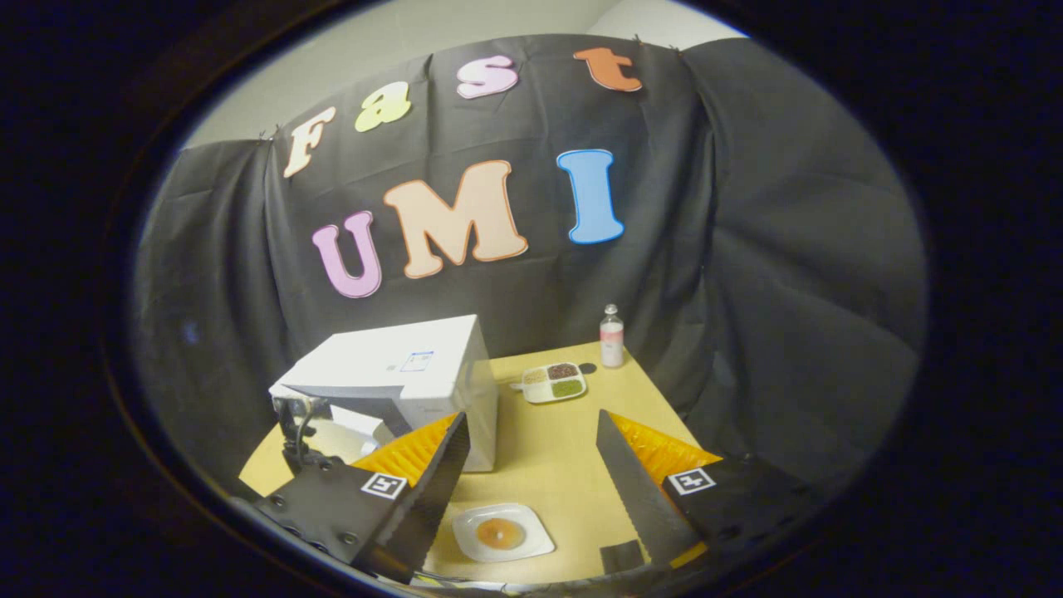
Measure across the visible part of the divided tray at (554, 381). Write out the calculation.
True size ≈ 16.8 cm
Opposite edges: (519, 389), (584, 377)
Size in pixels = √((584 − 519)² + (389 − 377)²) = 66 px
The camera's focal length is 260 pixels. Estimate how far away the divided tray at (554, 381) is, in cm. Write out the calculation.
Distance = focal length × true size / size in pixels = 260 × 16.8 / 66 = 66.2 cm
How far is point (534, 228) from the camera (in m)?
0.668
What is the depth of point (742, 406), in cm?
62.2
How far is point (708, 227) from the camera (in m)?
0.645
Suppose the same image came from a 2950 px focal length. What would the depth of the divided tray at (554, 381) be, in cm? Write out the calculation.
Distance = focal length × true size / size in pixels = 2950 × 16.8 / 66 = 750.9 cm
